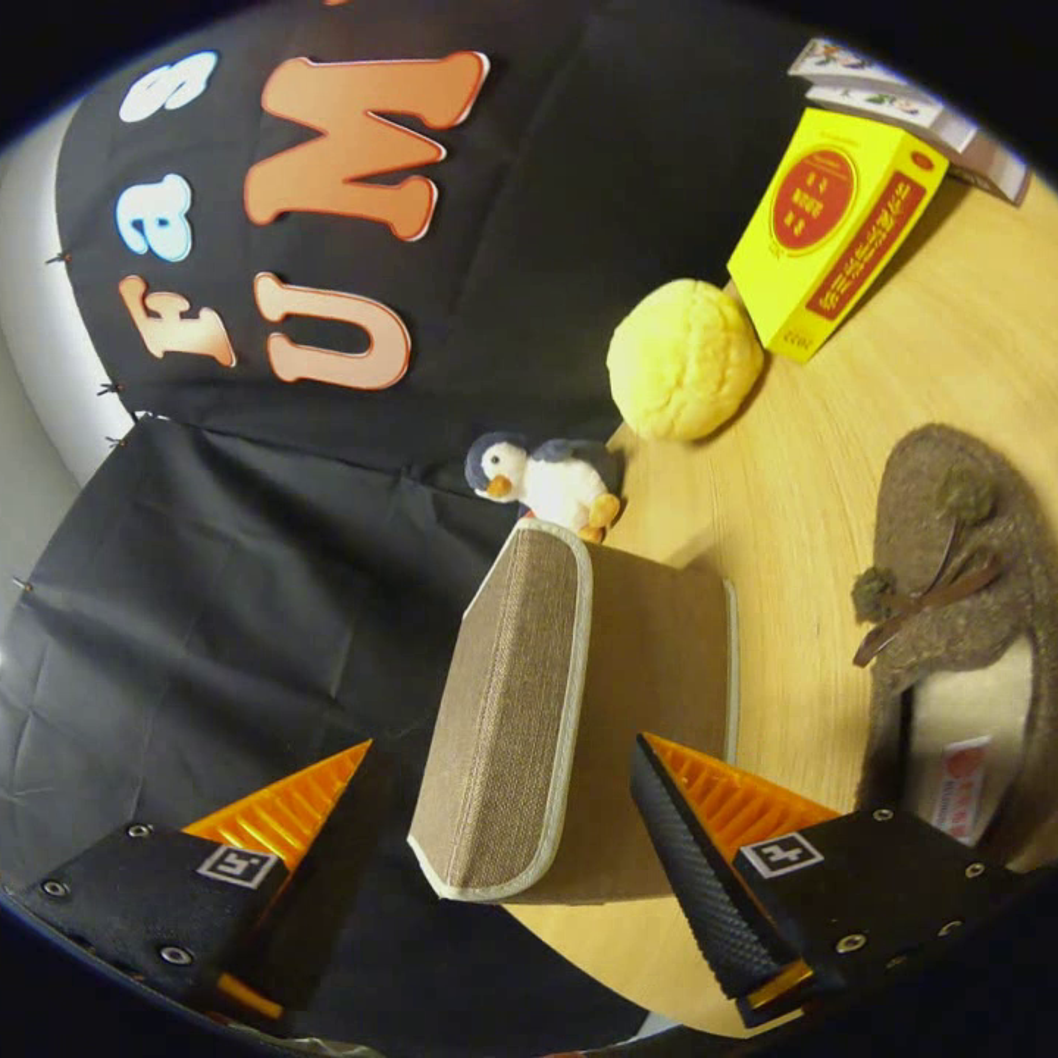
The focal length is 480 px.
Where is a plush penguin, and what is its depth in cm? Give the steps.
Position in the image: (563, 475)
Edges: (474, 442), (621, 503)
Size in pixels = sqrt((621 - 474)**2 + (503 - 442)**2) = 159 px
Actual size ~ 21.1 cm
Distance = focal length * actual size / size in pixels = 480 * 21.1 / 159 = 63.7 cm
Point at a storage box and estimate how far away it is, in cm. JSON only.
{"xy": [603, 614], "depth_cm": 29.0}
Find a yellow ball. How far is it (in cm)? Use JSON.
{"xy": [681, 354], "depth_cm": 35.6}
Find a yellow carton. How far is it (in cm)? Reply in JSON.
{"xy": [785, 266], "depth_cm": 27.6}
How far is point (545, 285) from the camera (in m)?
0.598
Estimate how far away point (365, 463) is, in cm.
116.9
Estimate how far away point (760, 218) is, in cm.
30.7
